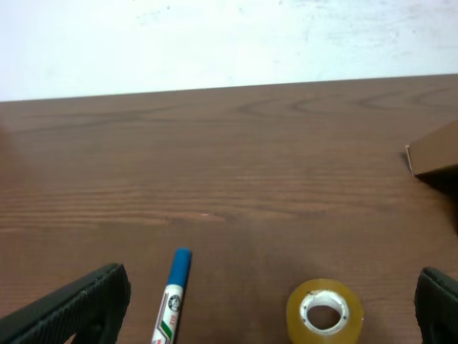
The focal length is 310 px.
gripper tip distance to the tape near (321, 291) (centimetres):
16.0
